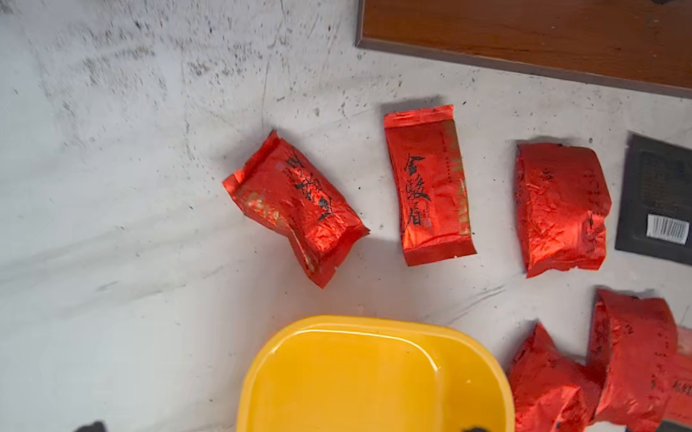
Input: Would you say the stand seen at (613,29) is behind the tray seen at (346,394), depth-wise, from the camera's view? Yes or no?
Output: Yes
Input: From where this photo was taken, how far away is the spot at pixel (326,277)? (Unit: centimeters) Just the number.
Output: 30
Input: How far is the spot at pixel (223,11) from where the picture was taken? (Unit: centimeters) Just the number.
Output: 31
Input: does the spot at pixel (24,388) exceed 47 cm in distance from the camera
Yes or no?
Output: No
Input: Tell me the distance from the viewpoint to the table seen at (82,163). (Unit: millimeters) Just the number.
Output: 280
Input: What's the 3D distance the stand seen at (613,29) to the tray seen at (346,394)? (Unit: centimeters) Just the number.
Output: 34
